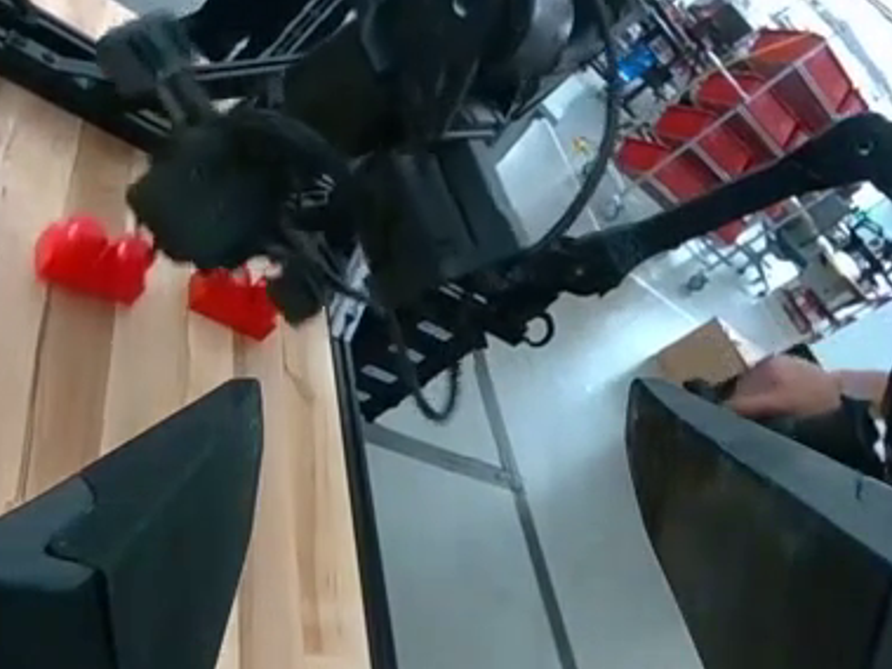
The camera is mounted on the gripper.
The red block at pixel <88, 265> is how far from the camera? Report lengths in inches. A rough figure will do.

about 18 in

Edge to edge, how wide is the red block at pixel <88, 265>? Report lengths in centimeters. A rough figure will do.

about 4 cm

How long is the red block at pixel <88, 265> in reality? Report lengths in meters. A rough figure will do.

about 0.06 m

